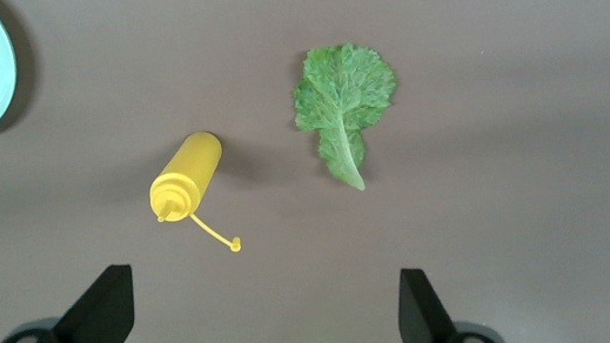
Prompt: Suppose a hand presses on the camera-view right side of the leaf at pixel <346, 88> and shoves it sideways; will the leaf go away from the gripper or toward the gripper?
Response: toward the gripper

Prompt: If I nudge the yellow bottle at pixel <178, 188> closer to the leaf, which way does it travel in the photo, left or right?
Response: right

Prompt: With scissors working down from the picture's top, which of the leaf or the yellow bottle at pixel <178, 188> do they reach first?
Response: the leaf

